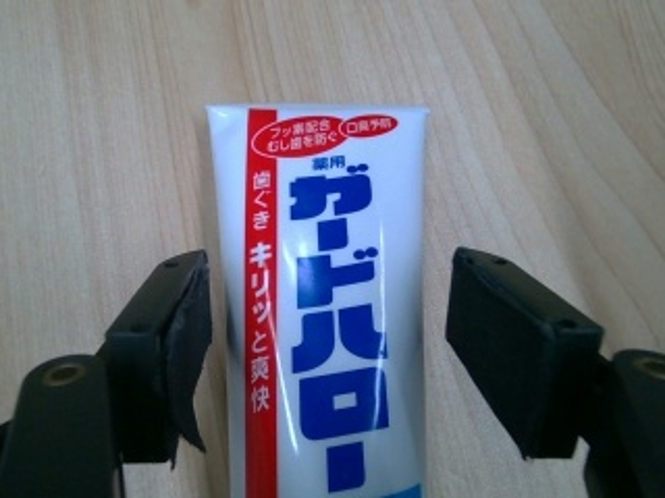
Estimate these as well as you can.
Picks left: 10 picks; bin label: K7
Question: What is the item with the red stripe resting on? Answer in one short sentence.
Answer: It is resting on a light wood-grain surface.

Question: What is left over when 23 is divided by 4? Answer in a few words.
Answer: A remainder of 3

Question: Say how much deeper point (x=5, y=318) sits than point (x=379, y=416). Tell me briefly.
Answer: About 22 millimeters.

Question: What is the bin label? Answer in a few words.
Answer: K7

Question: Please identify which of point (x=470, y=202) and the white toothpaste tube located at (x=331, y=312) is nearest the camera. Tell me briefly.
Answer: The white toothpaste tube located at (x=331, y=312) sits closer.

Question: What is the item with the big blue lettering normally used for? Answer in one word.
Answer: Toothbrushing

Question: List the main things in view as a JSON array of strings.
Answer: ["toothpaste tube", "wood-grain surface", "black gripper fingers"]

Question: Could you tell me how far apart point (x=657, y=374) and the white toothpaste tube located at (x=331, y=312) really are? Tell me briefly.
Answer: It's about 54 millimeters.

